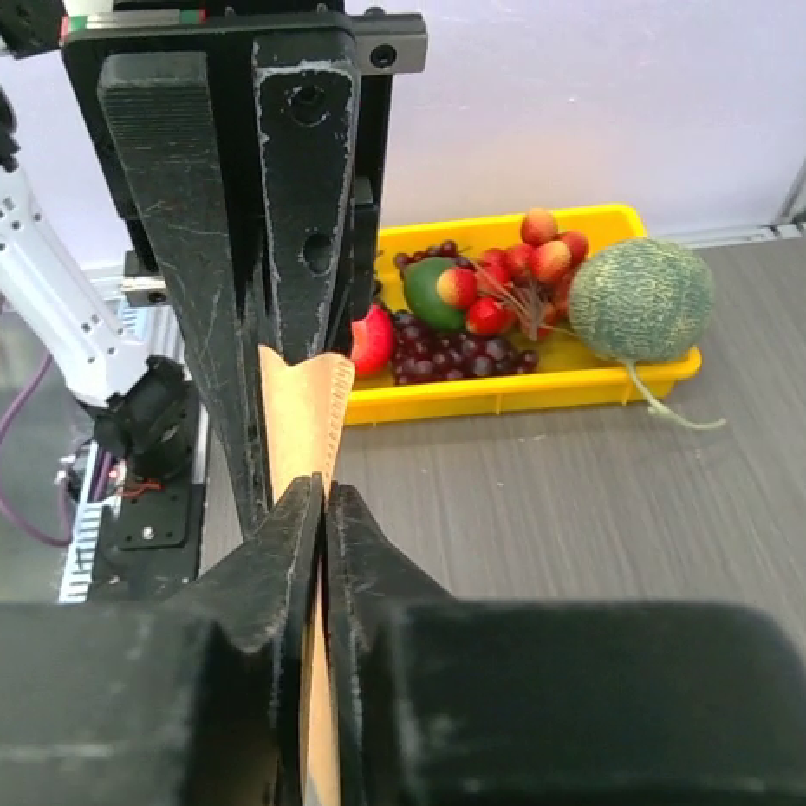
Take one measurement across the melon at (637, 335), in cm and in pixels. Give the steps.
Physical span ≈ 10.0 cm
Edges: (581, 339), (703, 331)
Apparent span = √((703 − 581)² + (339 − 331)²) = 122 px
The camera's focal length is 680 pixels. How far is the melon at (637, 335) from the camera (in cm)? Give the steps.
Depth = focal length × physical span / apparent span = 680 × 10.0 / 122 = 55.7 cm
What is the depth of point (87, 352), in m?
0.542
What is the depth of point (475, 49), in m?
0.680
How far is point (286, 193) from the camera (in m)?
0.151
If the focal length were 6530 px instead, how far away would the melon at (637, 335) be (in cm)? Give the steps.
Depth = focal length × physical span / apparent span = 6530 × 10.0 / 122 = 535.2 cm
